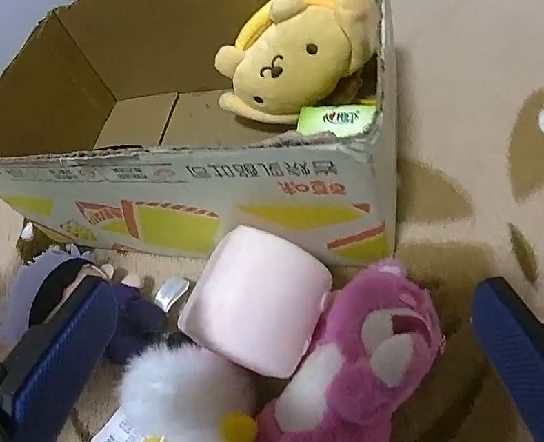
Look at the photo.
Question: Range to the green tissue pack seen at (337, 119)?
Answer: 22.9 cm or so.

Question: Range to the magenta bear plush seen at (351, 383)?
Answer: 14.7 cm or so.

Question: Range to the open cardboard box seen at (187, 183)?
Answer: 16.9 cm or so.

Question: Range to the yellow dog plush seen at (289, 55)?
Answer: 22.3 cm or so.

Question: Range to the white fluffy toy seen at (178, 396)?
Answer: 17.5 cm or so.

